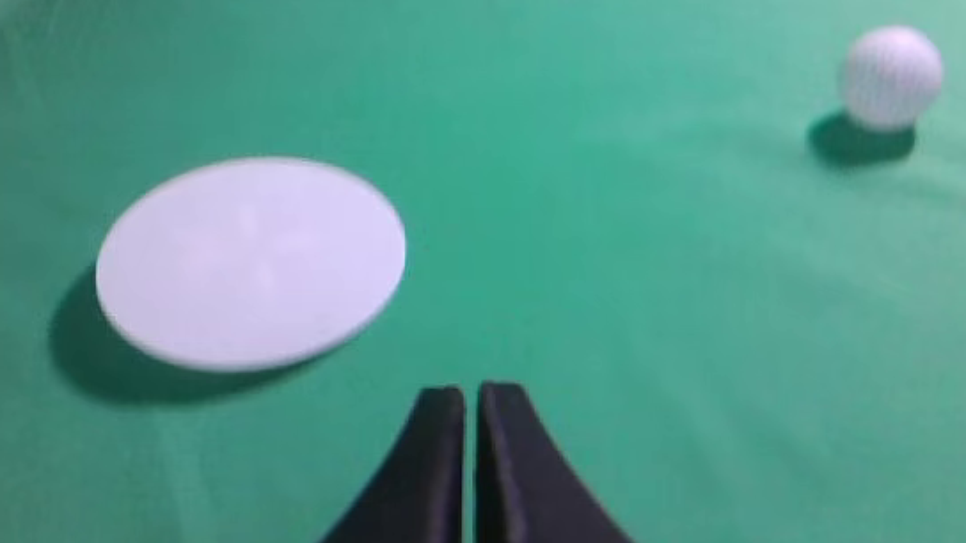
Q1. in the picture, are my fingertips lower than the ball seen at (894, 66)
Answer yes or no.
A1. yes

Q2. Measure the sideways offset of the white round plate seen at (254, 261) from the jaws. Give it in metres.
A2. 0.084 m left

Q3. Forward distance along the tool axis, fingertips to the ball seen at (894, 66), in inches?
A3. 9.6 in

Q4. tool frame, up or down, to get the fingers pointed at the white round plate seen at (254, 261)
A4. down

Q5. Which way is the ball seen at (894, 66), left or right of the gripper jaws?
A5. right

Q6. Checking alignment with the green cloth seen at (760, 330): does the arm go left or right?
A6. right

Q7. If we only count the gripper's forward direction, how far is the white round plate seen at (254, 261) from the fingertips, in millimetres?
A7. 213 mm

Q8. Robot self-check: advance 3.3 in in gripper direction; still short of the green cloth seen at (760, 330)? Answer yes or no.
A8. yes

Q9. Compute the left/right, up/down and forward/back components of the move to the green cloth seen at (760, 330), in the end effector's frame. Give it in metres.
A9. 0.098 m right, 0.068 m down and 0.162 m forward

